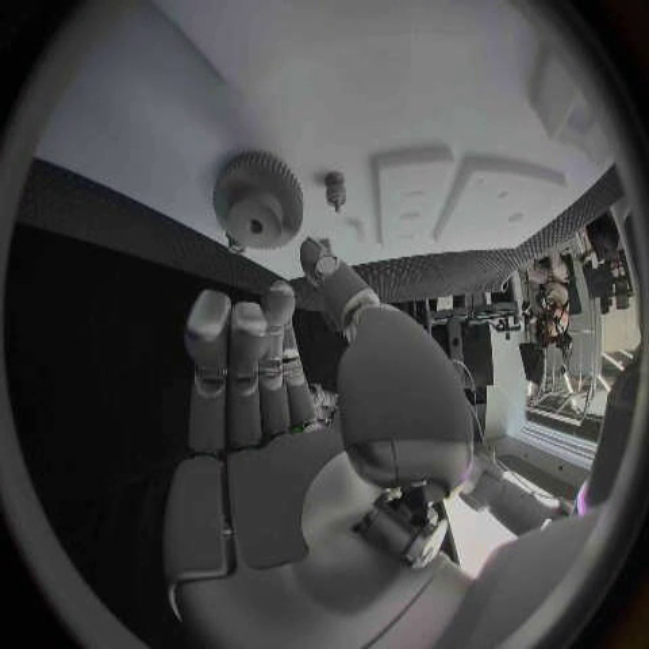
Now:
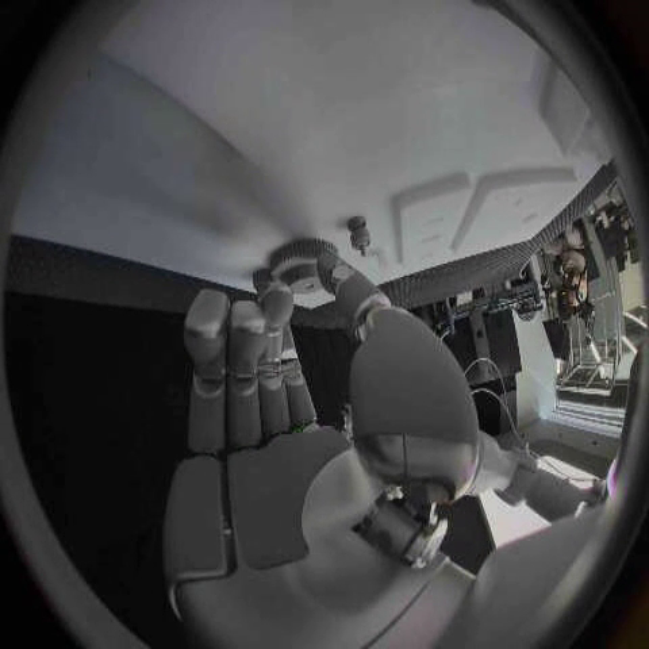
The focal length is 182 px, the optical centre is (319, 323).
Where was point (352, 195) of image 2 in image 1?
[330, 146]
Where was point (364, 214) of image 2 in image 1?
[342, 171]
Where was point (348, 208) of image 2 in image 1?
[326, 161]
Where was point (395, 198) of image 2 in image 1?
[375, 157]
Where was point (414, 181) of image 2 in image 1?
[395, 144]
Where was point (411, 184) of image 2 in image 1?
[392, 146]
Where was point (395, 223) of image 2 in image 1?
[374, 189]
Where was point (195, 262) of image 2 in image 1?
[171, 199]
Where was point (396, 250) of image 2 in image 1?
[375, 225]
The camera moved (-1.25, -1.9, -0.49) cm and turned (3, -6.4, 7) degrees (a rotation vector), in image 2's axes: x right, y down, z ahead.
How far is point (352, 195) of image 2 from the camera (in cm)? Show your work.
Same point in image 1: (330, 146)
Lens distortion: too large to triangulate
Depth ~ 9.5 cm
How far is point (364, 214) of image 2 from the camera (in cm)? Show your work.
Same point in image 1: (342, 171)
Lens distortion: too large to triangulate
Depth ~ 11.2 cm
